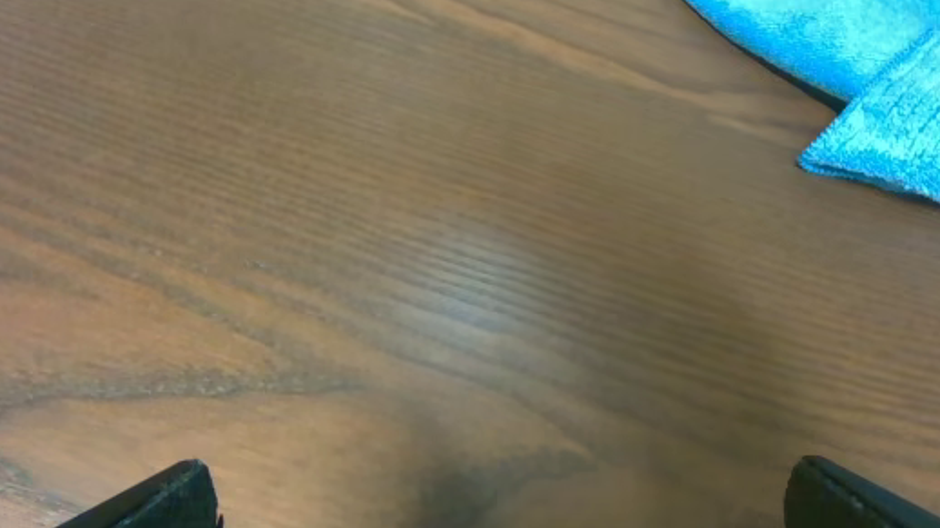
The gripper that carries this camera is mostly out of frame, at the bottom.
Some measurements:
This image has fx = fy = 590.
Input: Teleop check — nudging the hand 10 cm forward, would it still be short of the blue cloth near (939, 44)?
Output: yep
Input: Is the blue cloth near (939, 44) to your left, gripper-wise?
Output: nope
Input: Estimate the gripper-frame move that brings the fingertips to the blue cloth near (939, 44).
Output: 21.7 cm to the right, 6.2 cm up and 23.9 cm forward
